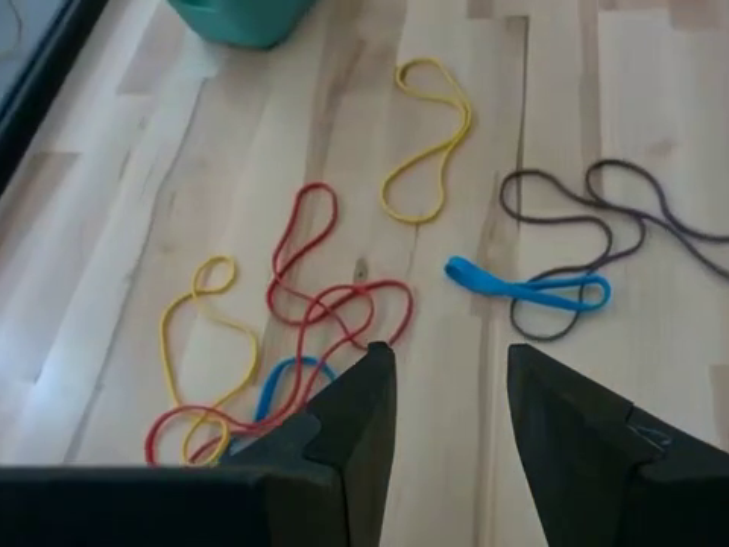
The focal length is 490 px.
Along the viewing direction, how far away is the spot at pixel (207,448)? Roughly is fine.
25 cm
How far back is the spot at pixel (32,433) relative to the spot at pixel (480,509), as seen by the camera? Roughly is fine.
7 cm
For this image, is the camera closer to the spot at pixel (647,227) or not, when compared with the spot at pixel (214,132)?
yes
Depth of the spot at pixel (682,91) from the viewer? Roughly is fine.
27 cm
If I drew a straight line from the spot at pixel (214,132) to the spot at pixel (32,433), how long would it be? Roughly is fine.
21 cm
